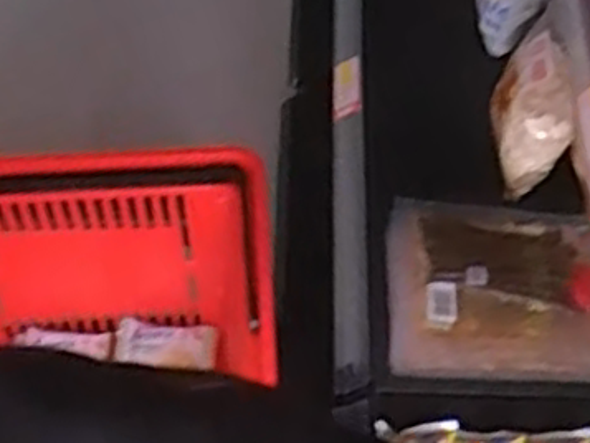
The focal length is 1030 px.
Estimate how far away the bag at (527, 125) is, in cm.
115.6
